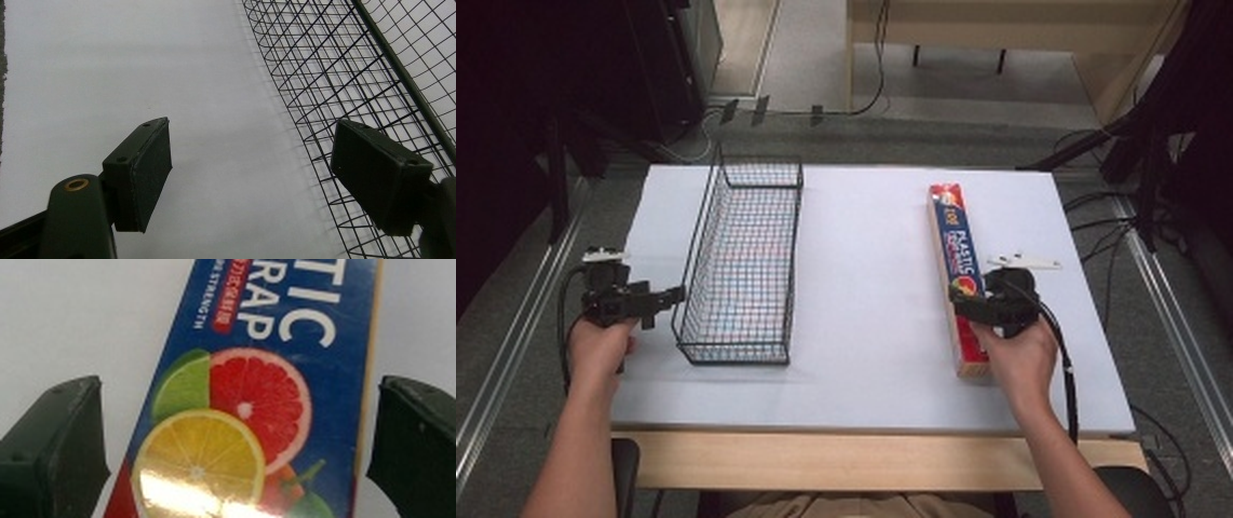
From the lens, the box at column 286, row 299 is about 13 cm away.
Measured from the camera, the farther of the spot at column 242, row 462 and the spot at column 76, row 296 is the spot at column 76, row 296.
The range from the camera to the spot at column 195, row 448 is 11 cm.
